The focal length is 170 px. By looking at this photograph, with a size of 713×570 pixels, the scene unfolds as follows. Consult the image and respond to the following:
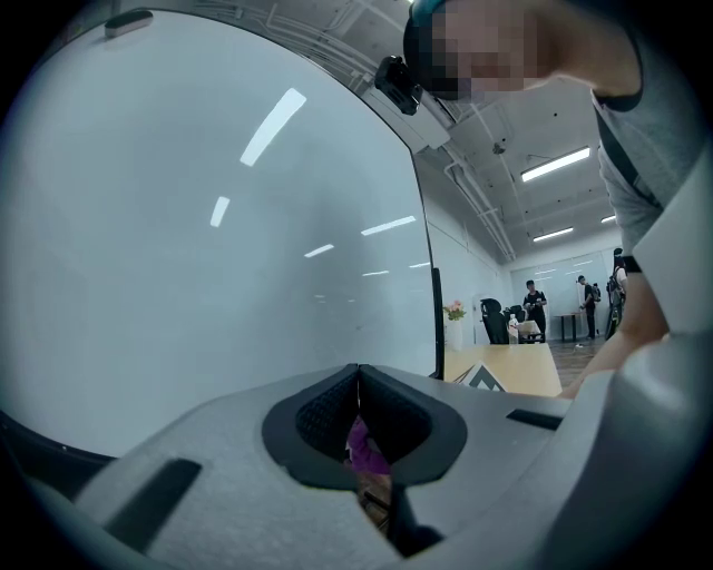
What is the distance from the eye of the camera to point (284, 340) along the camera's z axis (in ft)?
0.58

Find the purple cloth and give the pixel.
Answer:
[362,449]

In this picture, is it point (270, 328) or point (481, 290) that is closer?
point (270, 328)

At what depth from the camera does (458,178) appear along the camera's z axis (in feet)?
6.29

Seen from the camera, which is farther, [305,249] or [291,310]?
[305,249]

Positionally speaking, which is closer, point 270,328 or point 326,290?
point 270,328

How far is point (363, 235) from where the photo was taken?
0.987 ft

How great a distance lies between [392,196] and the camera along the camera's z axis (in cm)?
41.1

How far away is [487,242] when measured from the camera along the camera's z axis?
11.836 ft

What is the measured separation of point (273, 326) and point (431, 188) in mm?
2803

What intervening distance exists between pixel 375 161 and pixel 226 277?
1.422 feet

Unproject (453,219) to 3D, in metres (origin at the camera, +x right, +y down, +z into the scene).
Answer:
(1.637, -1.013, 2.500)

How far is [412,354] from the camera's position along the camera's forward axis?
352 millimetres

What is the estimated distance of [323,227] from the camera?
0.24 metres

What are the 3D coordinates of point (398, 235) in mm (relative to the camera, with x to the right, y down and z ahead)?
(102, -108, 391)

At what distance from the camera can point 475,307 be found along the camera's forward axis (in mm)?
2389

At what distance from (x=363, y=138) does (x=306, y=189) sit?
29.7 centimetres

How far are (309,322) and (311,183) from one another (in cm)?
20.6
